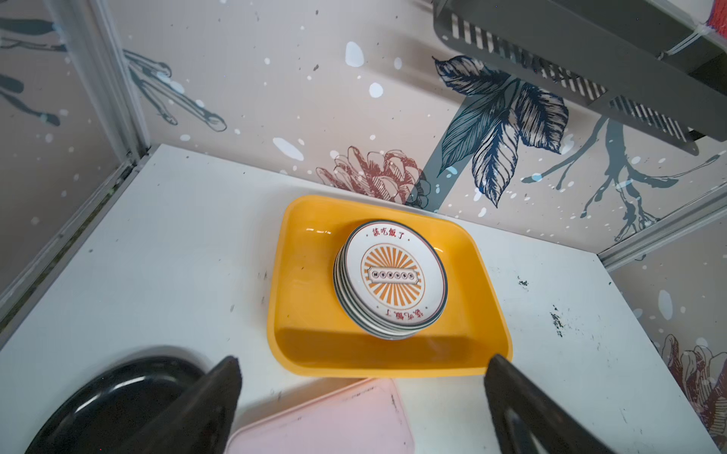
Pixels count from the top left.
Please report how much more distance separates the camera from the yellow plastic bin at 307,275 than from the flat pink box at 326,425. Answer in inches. ~4.9 inches
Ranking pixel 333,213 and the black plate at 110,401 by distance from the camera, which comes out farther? pixel 333,213
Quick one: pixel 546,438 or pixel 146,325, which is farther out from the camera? pixel 146,325
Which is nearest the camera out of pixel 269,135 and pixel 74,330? pixel 74,330
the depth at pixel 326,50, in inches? ~15.2 inches
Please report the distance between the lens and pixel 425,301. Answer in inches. ~15.6 inches
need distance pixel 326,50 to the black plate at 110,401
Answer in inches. ~18.6 inches
